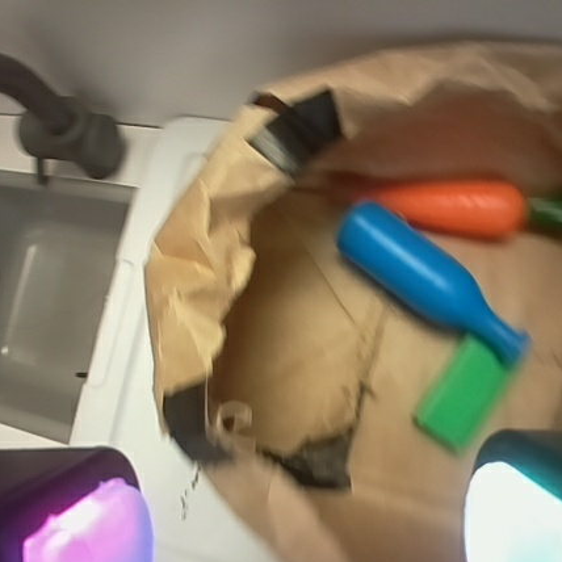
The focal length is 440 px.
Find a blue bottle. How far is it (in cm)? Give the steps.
Position in the image: (378, 242)
Opposite edges: (345, 217), (523, 352)
Size in the image = √((523 − 345)² + (352 − 217)²) = 223 px
Physical size ≈ 11.3 cm
Distance = focal length × physical size ÷ size in the image = 440 × 11.3 ÷ 223 = 22.3 cm
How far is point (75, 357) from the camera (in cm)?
33.9
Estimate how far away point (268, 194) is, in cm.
17.0
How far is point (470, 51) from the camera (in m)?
0.168
